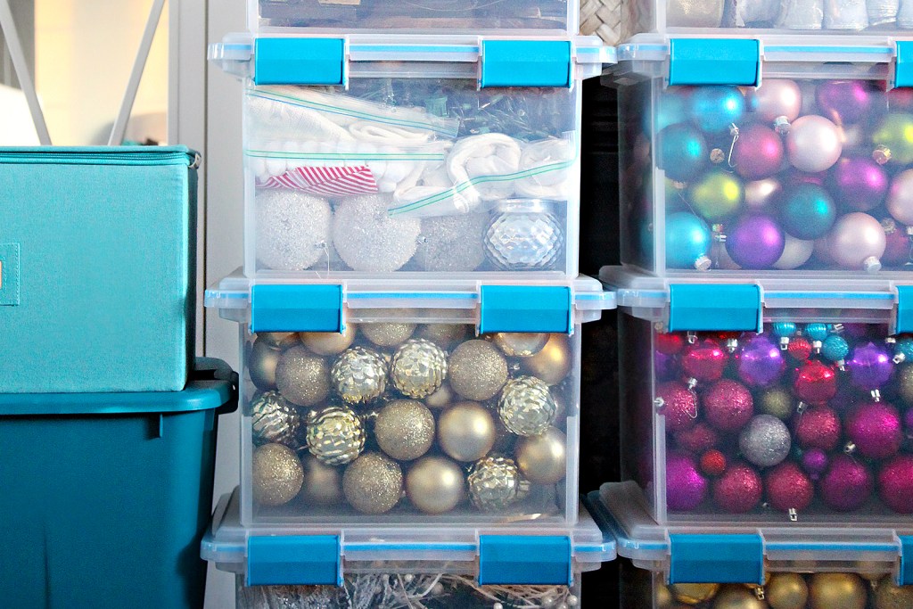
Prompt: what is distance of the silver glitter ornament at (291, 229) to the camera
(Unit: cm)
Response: 129

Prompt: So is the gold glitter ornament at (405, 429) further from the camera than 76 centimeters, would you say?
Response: yep

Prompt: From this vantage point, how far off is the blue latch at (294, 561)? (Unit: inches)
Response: 51

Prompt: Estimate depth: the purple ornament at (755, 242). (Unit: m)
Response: 1.32

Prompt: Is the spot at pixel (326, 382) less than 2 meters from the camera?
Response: yep

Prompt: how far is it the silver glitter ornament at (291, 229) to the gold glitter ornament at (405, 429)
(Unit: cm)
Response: 23

